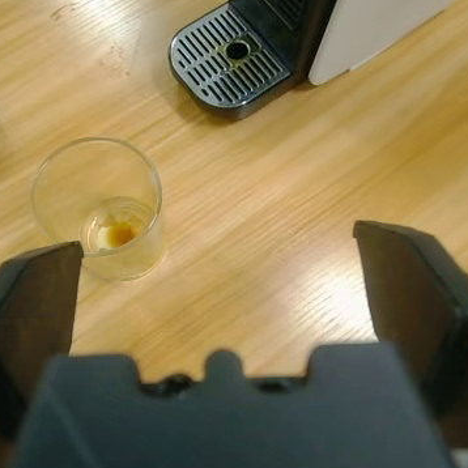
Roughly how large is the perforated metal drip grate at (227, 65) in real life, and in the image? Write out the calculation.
Actual size ≈ 8.3 cm
Opposite edges: (191, 23), (255, 99)
Apparent size = √((255 − 191)² + (99 − 23)²) = 99 px
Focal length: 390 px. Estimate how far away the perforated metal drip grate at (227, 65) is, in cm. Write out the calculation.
Depth = focal length × actual size / apparent size = 390 × 8.3 / 99 = 32.7 cm
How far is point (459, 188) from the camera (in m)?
0.321
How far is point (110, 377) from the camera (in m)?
0.055
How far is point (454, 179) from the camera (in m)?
0.323
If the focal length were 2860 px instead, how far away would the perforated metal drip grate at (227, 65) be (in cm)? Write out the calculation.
Depth = focal length × actual size / apparent size = 2860 × 8.3 / 99 = 239.8 cm
